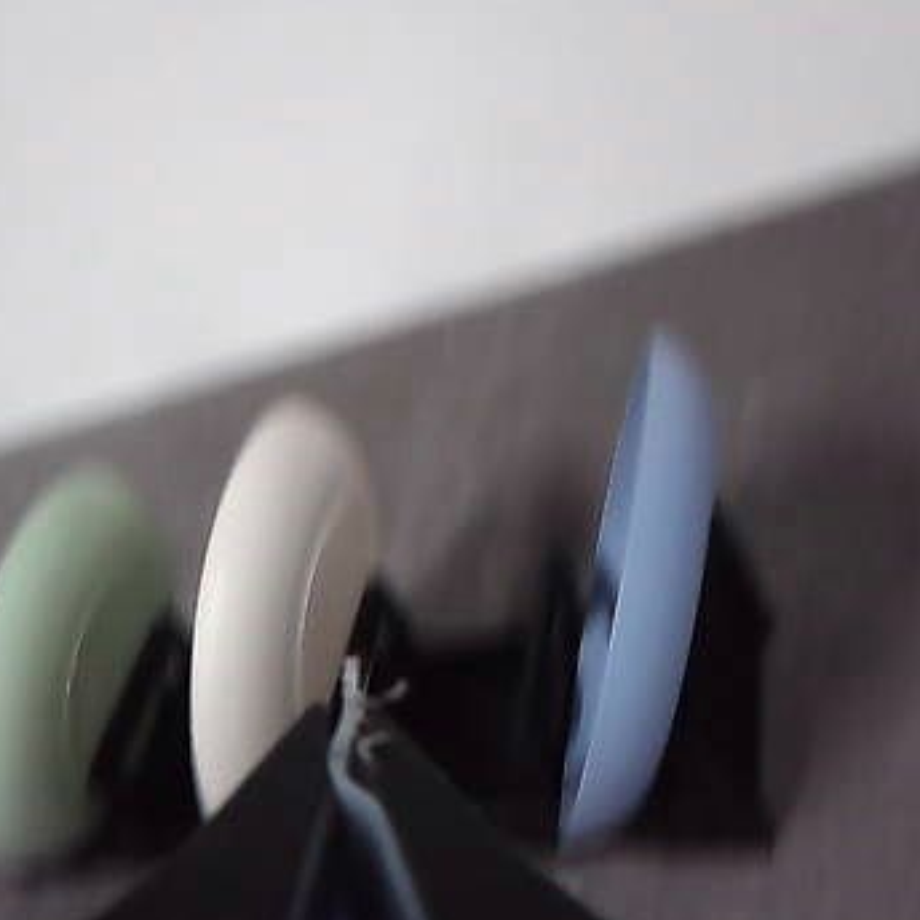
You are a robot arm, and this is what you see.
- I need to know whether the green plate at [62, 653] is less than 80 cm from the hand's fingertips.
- Yep.
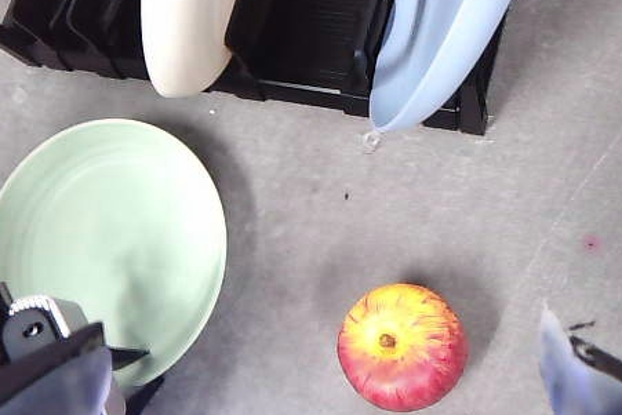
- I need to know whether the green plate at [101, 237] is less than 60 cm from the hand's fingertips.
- Yep.
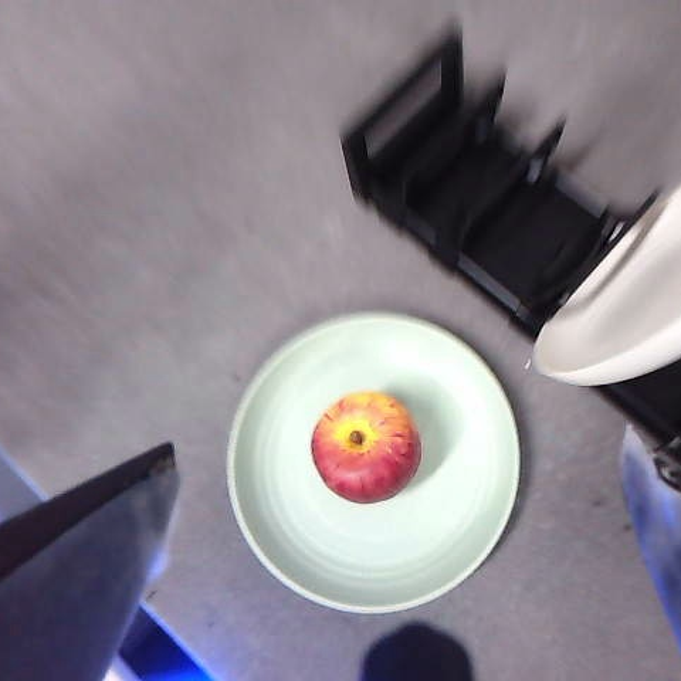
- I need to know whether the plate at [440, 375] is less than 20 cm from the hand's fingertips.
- Nope.
